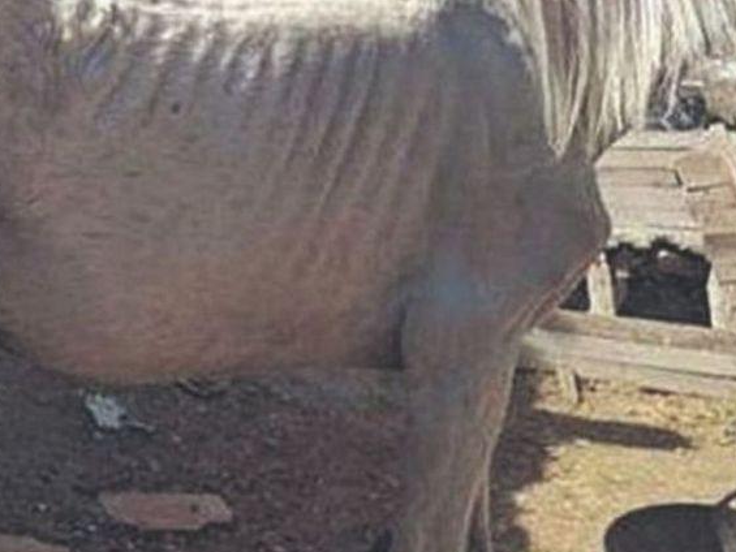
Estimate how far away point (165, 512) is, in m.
4.039
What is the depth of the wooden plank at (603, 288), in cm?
693.8
